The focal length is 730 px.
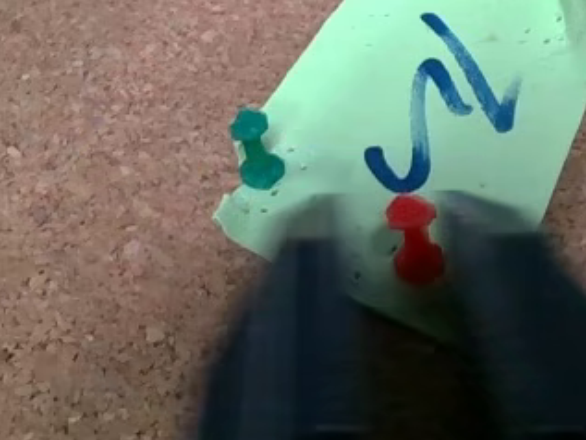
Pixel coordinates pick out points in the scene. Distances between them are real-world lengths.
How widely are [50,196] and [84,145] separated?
12 millimetres

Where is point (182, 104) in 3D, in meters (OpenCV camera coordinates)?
(-0.020, -0.020, 0.129)

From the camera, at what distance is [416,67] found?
128 millimetres

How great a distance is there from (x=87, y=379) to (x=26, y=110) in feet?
0.185

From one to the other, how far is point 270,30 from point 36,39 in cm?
4.7

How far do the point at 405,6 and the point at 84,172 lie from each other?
0.067 metres

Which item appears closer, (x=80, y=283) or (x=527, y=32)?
(x=80, y=283)

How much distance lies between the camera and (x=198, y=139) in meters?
0.123

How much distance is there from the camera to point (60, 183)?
0.120 metres

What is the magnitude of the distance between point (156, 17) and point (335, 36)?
0.037 meters

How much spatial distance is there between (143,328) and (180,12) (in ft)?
0.231

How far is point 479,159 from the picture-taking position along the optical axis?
0.374 ft

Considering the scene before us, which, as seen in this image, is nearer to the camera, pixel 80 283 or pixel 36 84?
pixel 80 283

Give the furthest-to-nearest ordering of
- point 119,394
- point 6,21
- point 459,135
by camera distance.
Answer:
point 6,21 → point 459,135 → point 119,394

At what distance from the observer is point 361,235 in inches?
4.06

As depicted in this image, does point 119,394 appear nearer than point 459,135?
Yes

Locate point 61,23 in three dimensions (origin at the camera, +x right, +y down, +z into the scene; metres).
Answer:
(-0.047, -0.040, 0.146)

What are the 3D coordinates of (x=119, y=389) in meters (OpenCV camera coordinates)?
(-0.023, 0.022, 0.098)

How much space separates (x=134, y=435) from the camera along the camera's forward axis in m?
0.094

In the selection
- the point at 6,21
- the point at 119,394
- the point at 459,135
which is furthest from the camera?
the point at 6,21

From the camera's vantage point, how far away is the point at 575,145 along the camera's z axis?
0.116m

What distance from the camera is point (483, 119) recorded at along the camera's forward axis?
0.119m

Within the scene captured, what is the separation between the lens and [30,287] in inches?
4.28
